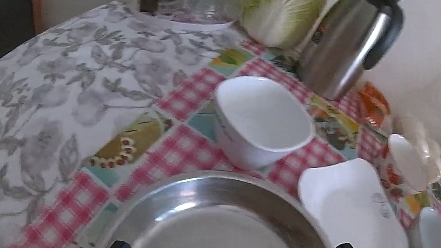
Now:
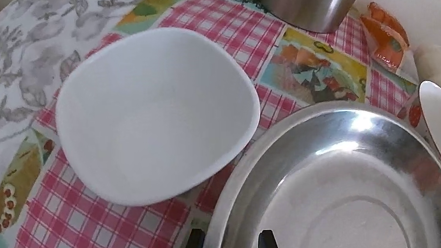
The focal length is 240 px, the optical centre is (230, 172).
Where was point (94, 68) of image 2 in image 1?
[231, 86]
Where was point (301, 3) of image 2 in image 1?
[324, 79]
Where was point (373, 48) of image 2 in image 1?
[364, 113]
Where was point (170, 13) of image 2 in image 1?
[245, 67]
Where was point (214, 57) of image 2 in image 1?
[290, 100]
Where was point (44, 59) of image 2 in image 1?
[156, 66]
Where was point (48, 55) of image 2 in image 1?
[159, 65]
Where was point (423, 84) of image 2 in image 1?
[392, 135]
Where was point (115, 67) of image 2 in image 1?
[237, 90]
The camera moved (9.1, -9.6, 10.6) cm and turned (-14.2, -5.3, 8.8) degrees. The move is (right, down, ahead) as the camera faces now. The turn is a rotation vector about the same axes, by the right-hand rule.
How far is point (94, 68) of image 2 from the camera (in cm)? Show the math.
Same point in image 1: (231, 86)
Lens distortion: too large to triangulate
Depth by eye ≈ 12.5 cm
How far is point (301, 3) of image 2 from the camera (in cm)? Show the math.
Same point in image 1: (324, 79)
Lens distortion: too large to triangulate
Depth by eye ≈ 22.5 cm
